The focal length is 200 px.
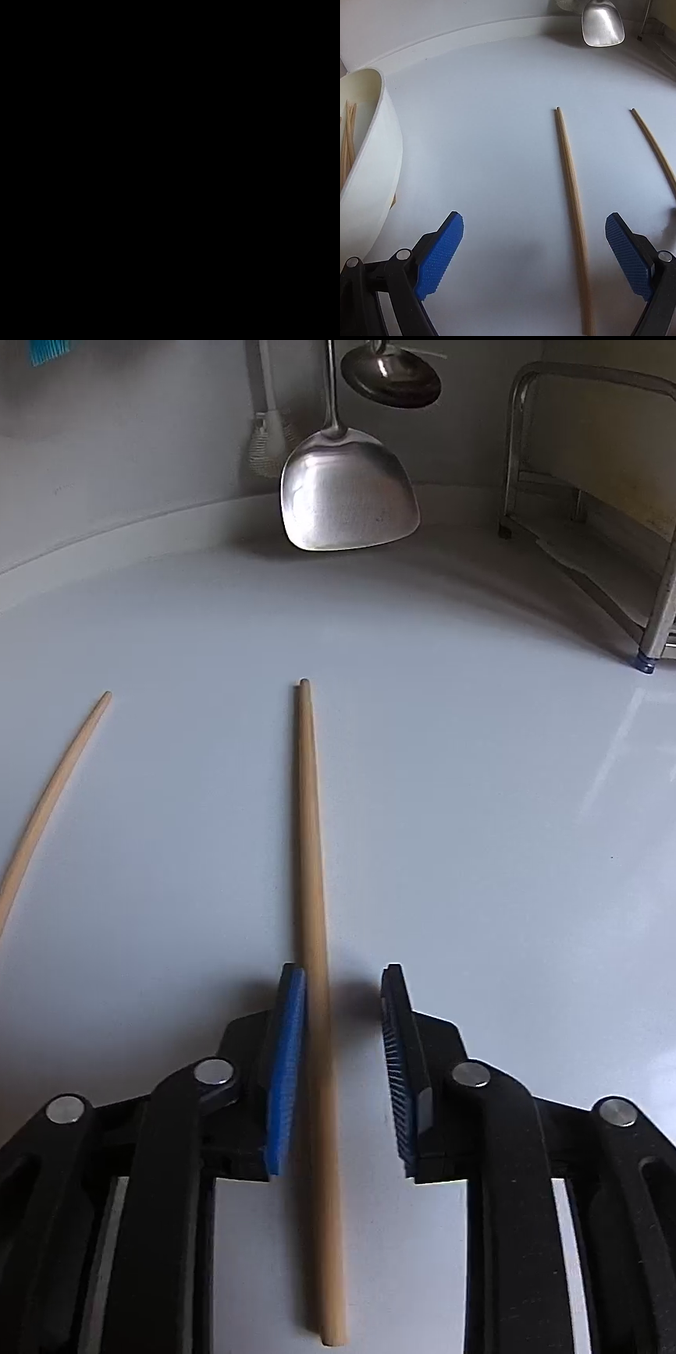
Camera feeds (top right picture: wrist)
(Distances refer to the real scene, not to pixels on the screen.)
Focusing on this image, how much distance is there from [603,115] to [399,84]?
1.109ft

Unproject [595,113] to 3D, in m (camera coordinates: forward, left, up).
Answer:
(0.220, -0.104, 0.065)

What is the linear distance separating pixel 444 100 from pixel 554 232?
0.717 feet

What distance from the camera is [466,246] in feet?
0.54

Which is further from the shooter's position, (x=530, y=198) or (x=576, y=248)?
(x=530, y=198)

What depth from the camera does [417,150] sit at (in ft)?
0.73

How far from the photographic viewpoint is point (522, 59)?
0.954ft

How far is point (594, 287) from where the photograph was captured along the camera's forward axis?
13.3cm

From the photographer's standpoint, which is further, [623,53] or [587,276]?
[623,53]

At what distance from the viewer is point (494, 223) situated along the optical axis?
17.2 cm

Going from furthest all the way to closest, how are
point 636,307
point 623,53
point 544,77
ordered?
point 623,53
point 544,77
point 636,307

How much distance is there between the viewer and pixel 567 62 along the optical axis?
0.916 ft

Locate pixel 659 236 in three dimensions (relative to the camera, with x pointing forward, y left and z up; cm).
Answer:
(14.2, -13.9, -6.7)

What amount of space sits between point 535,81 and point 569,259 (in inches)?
8.86

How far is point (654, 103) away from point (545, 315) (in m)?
0.29

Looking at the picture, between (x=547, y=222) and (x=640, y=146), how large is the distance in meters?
0.14

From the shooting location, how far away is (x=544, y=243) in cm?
15.8

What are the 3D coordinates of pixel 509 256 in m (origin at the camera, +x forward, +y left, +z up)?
(0.156, 0.000, -0.073)

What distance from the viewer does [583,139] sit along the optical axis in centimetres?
20.4

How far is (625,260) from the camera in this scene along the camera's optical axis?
7.6 centimetres

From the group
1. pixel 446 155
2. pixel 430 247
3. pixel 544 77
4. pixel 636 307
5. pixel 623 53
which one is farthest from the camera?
pixel 623 53

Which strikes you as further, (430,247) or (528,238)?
(528,238)

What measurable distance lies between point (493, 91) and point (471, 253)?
0.20m
